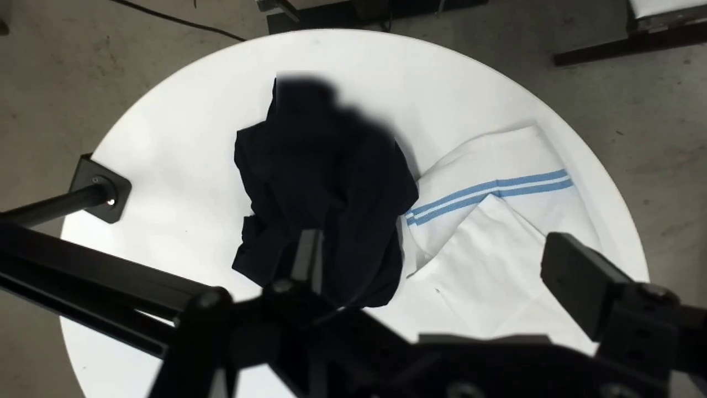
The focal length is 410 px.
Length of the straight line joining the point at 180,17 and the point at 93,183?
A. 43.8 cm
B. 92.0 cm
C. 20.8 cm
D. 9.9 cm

B. 92.0 cm

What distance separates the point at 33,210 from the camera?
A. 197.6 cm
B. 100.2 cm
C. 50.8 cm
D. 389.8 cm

C. 50.8 cm

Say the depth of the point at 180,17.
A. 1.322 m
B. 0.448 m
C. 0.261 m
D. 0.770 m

A. 1.322 m

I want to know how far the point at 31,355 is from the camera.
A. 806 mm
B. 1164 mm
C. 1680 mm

C. 1680 mm

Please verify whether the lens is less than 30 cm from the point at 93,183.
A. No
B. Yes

A. No

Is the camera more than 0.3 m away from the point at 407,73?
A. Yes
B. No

A. Yes

